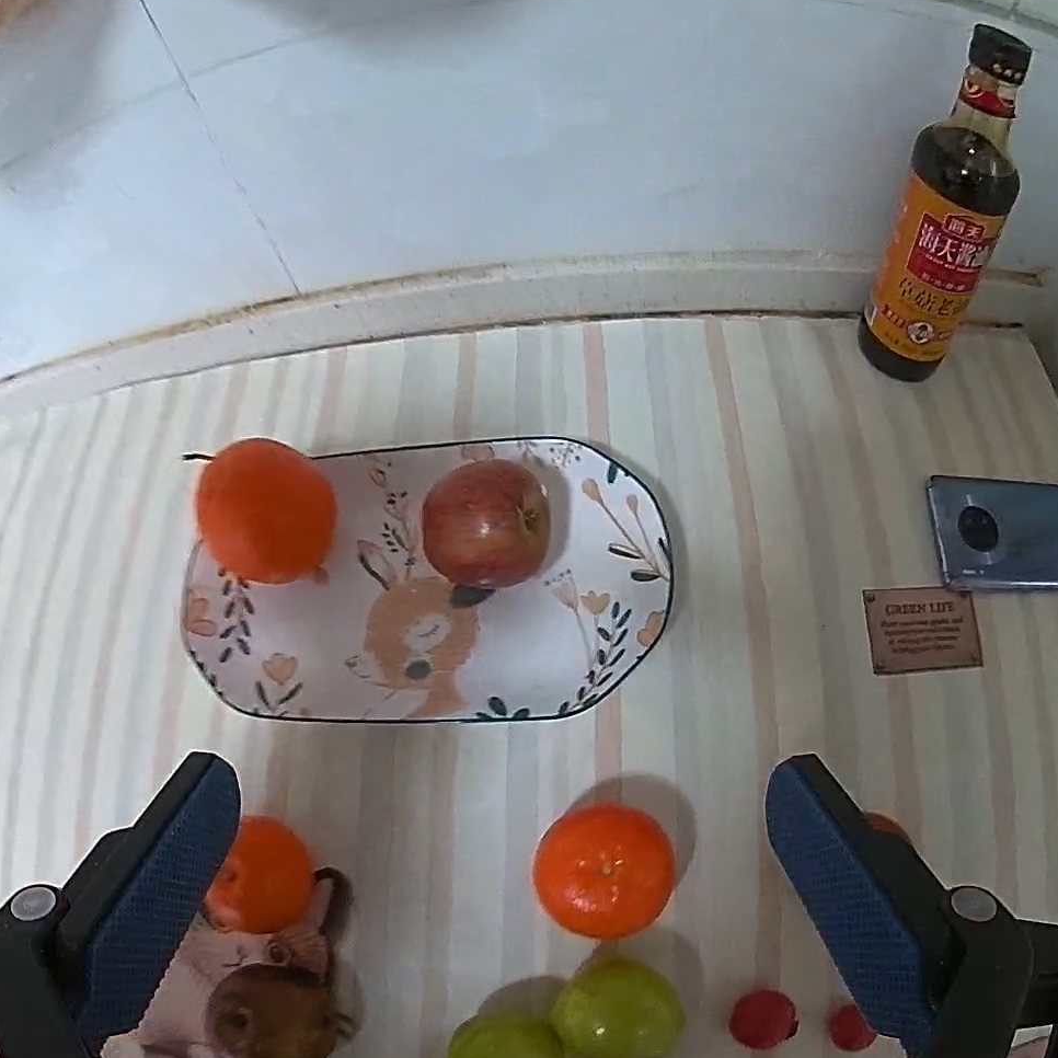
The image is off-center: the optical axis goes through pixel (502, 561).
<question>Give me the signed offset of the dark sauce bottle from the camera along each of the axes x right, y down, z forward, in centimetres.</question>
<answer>(23.8, -20.1, 24.5)</answer>
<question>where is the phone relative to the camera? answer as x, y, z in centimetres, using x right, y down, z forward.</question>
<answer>(30.5, -2.4, 33.4)</answer>
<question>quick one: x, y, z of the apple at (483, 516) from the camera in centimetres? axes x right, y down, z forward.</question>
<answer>(-0.9, -2.6, 32.4)</answer>
